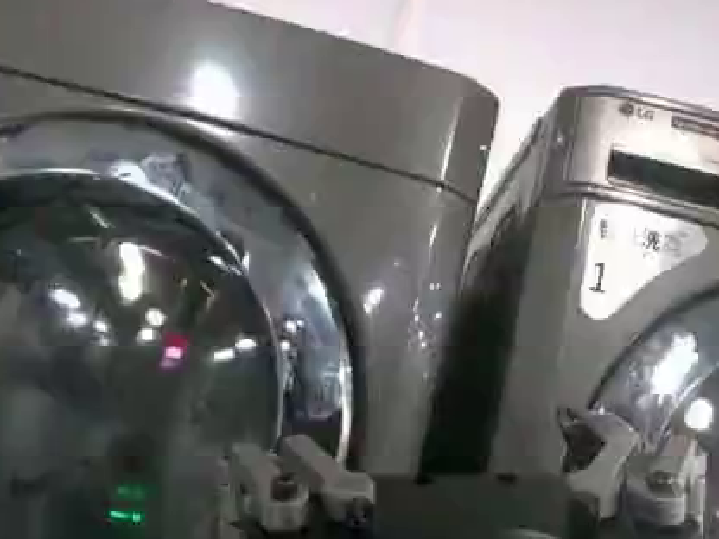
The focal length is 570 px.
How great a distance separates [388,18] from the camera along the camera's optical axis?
1543 mm

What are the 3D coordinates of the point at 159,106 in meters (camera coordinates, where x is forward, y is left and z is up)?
(0.622, 0.203, 0.168)

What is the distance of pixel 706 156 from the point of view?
22.71 inches

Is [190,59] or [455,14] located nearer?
[190,59]

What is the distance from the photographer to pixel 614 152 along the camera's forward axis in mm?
587

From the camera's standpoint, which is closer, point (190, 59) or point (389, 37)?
point (190, 59)

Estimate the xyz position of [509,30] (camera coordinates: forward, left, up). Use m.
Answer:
(1.533, -0.408, 0.649)

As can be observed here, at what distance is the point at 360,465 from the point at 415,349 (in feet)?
0.408

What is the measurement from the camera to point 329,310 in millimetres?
558

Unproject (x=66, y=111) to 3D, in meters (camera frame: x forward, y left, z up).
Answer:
(0.623, 0.295, 0.160)

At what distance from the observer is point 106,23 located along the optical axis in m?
0.645

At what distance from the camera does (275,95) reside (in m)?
0.621

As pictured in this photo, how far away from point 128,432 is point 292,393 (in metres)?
0.185

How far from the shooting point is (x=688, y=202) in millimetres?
567

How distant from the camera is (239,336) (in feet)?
1.931

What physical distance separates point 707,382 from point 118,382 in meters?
0.607

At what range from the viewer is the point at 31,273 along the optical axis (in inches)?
24.25

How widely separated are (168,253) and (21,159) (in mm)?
158

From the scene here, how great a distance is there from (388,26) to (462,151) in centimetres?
105.5

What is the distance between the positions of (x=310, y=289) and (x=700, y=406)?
16.67 inches

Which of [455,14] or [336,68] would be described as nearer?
[336,68]
